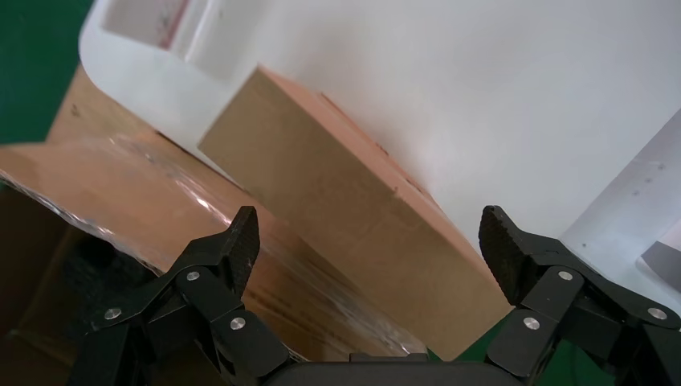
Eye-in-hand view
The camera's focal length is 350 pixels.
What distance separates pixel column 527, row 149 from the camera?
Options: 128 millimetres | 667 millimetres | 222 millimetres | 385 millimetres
385 millimetres
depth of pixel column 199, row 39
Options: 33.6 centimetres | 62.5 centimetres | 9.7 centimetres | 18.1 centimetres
33.6 centimetres
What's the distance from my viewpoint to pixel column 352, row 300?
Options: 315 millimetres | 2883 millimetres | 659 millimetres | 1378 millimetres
315 millimetres
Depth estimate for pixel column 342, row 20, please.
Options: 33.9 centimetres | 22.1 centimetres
33.9 centimetres
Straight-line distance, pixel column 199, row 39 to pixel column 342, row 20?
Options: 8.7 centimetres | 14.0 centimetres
14.0 centimetres
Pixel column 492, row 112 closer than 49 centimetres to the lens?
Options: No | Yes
Yes
